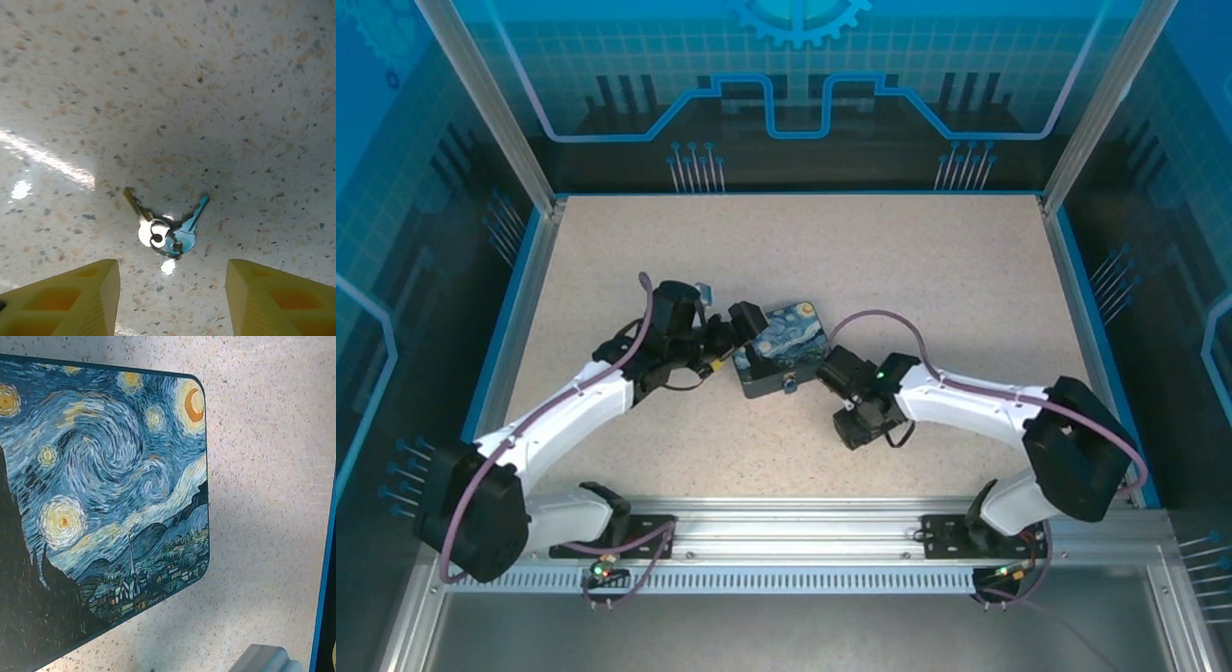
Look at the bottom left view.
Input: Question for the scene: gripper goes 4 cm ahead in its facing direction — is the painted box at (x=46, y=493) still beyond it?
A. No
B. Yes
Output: B
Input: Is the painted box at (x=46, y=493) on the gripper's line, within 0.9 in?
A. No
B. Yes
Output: A
